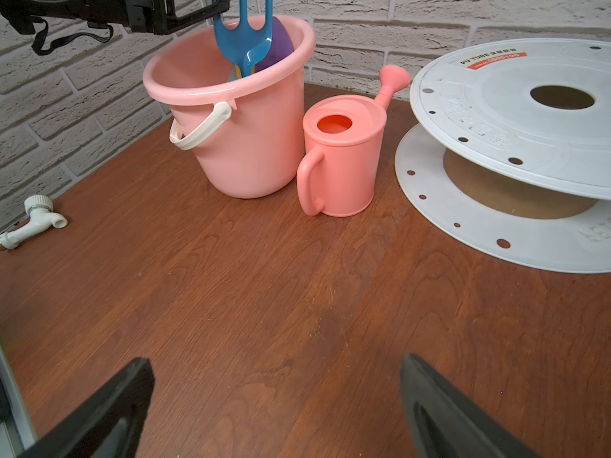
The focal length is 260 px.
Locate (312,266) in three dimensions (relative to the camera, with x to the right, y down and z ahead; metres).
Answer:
(0.007, 0.044, 0.327)

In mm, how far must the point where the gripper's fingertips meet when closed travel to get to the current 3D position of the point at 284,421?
182

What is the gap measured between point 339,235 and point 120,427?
0.297m

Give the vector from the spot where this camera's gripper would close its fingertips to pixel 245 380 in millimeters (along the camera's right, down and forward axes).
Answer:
(-52, 94, 162)

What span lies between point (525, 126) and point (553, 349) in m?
0.200

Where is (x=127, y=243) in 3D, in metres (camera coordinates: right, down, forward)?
(-0.280, 0.021, 0.374)

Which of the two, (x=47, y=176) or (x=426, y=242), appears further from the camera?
(x=47, y=176)

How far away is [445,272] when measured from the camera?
1.013ft

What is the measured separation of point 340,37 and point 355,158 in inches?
14.37

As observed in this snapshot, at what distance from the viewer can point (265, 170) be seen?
0.361m

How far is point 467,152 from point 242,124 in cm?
24.0

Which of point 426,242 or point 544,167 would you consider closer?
point 544,167

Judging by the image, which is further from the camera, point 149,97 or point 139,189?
point 149,97

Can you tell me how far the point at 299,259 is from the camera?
1.095 feet

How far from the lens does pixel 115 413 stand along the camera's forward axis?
0.070 metres

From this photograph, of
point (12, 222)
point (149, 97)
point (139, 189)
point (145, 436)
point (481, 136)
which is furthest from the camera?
point (149, 97)

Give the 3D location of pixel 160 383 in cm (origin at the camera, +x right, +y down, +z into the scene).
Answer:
(-15.5, 15.3, 25.9)

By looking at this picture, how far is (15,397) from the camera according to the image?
0.259m

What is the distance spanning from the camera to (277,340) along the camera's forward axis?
0.278 m

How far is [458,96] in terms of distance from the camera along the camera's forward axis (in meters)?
0.330

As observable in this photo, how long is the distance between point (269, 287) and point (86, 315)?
0.247 meters

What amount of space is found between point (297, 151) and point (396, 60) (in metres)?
0.303

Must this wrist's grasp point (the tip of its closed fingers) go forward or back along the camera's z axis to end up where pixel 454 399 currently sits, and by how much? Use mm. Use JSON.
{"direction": "back", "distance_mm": 20}

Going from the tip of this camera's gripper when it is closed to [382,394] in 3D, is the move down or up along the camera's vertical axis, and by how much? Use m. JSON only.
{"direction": "down", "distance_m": 0.091}

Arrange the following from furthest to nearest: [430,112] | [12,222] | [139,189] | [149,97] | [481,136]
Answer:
[149,97] > [12,222] > [139,189] > [430,112] > [481,136]

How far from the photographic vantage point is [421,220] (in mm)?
353

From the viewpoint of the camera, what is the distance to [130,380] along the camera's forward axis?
77 mm
